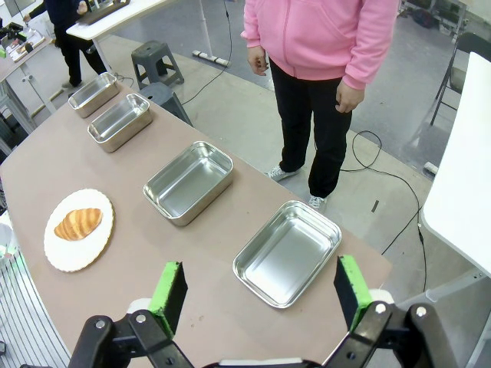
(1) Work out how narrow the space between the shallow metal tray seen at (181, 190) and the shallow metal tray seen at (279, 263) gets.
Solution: 12.4 cm
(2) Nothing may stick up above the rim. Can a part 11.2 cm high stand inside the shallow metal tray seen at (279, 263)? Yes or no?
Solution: no
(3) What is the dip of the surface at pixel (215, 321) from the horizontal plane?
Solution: 0 degrees
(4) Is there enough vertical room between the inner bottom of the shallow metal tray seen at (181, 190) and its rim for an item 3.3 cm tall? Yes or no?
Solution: yes
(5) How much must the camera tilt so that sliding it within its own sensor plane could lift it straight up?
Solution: 56 degrees
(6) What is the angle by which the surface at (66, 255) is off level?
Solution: 6 degrees
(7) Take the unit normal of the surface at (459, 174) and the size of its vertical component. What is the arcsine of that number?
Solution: 89 degrees
